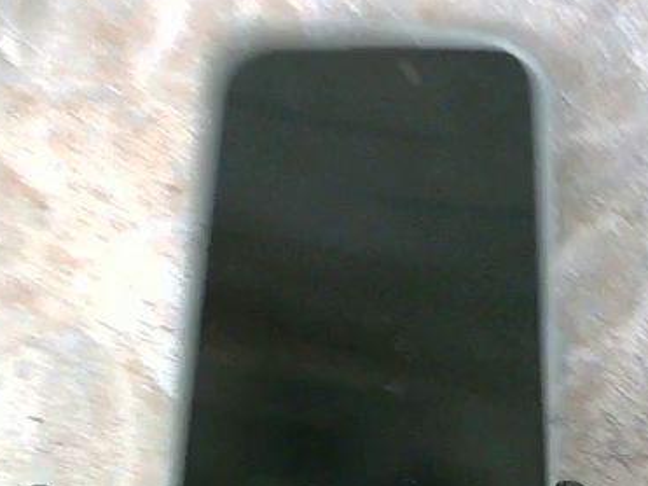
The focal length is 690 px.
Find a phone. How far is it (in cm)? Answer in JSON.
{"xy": [362, 359], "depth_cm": 15.5}
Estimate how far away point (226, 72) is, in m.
0.182
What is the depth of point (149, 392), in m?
0.170
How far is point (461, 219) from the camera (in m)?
0.153
